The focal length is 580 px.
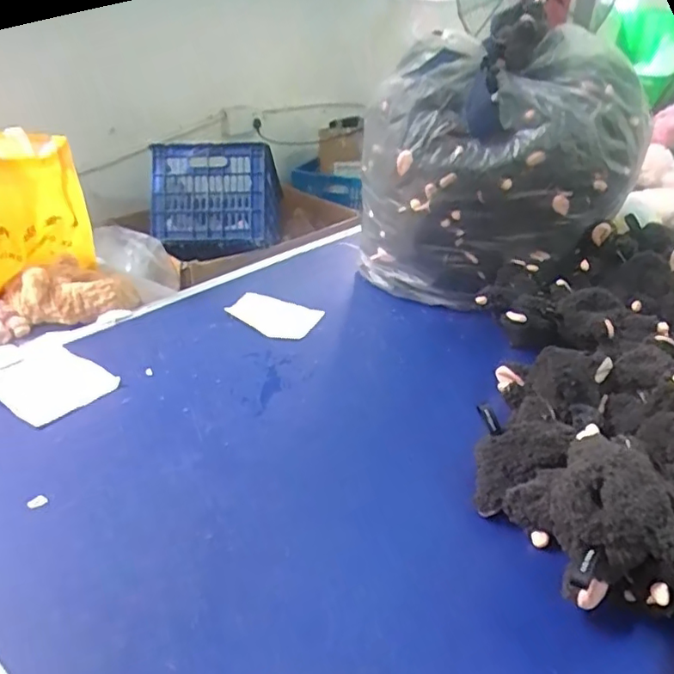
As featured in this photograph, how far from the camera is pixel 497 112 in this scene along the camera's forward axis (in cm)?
71.4

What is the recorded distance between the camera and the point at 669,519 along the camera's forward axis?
0.364m

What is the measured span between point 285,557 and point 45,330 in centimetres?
49.1

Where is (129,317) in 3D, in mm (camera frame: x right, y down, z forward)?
(-269, -25, 751)

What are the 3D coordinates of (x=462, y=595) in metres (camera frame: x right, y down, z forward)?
(0.091, 0.188, 0.422)

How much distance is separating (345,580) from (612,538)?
183mm

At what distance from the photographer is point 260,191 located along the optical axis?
5.473ft

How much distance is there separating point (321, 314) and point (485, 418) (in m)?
0.324

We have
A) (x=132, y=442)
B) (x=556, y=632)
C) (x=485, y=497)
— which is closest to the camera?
(x=556, y=632)

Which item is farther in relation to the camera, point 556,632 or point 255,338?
point 255,338

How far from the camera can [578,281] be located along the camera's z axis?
30.98 inches

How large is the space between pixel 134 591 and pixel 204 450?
15.3 centimetres

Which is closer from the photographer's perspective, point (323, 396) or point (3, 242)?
point (323, 396)

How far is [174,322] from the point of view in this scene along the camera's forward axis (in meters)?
0.751

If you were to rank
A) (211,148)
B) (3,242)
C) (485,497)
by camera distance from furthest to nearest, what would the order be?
(211,148) → (3,242) → (485,497)

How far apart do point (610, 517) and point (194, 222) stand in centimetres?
152.7

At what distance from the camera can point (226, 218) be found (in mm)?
1733

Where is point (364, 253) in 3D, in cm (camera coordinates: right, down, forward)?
(4.2, -13.0, 90.0)

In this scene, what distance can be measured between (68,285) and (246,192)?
40.14 inches

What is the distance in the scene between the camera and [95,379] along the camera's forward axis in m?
0.625

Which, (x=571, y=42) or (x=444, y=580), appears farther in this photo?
(x=571, y=42)

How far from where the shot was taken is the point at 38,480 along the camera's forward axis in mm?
498

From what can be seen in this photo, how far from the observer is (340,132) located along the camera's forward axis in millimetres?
2254
